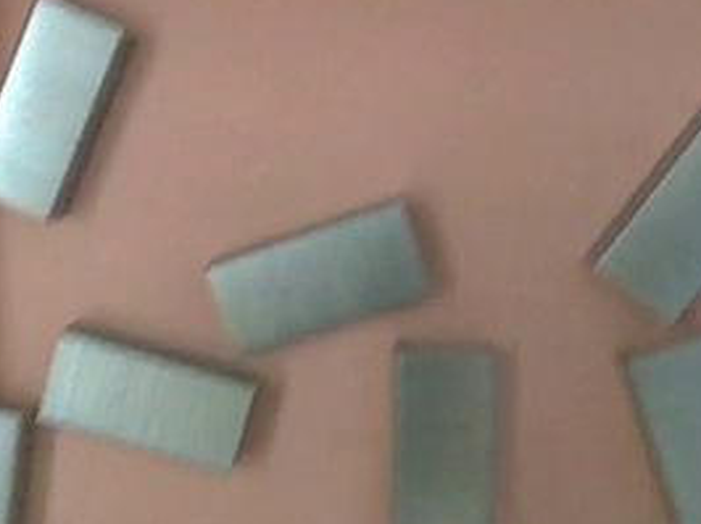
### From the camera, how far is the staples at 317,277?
The estimated depth of the staples at 317,277 from the camera is 12.9 cm.

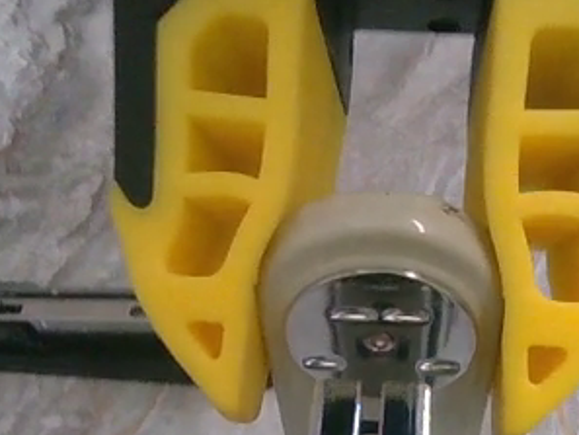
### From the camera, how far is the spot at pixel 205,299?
The estimated depth of the spot at pixel 205,299 from the camera is 10.6 cm.

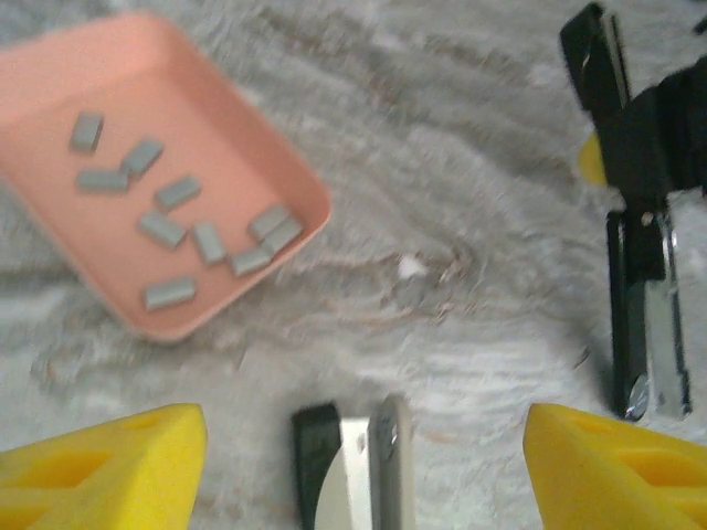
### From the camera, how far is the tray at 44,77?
The estimated depth of the tray at 44,77 from the camera is 25.1 cm.

